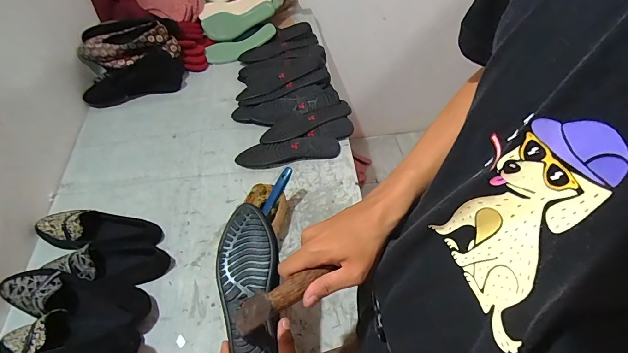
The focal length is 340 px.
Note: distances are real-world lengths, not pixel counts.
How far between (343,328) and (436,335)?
0.33 m

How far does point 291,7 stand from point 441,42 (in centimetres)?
65.1

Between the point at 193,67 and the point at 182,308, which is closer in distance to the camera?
the point at 182,308

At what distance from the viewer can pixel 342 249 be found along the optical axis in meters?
0.36

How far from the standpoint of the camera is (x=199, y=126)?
891mm

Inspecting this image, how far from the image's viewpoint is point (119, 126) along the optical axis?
0.89 metres

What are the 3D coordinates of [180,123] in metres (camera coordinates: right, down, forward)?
(-0.353, -0.140, 0.903)

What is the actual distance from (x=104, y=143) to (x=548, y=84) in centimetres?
93.4

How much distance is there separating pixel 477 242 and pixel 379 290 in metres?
0.15

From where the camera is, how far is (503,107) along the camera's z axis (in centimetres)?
21.9

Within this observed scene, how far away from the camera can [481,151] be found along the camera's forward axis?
243 mm

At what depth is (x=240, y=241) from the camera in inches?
18.37

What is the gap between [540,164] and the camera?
19.1cm

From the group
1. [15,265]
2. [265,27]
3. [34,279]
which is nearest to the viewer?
[34,279]

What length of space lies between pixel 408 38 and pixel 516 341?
4.446 feet

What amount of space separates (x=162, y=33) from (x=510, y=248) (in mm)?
986

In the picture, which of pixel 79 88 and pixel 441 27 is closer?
pixel 79 88

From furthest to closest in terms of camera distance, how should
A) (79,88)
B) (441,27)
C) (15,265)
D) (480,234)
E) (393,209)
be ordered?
(441,27)
(79,88)
(15,265)
(393,209)
(480,234)

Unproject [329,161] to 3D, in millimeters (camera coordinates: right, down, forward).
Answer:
(36, -35, 807)

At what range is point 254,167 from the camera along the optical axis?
31.41 inches

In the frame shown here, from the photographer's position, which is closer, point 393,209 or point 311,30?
point 393,209

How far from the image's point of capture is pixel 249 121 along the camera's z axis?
0.88 m

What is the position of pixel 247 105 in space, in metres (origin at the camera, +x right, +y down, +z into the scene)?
(-0.174, -0.185, 0.896)
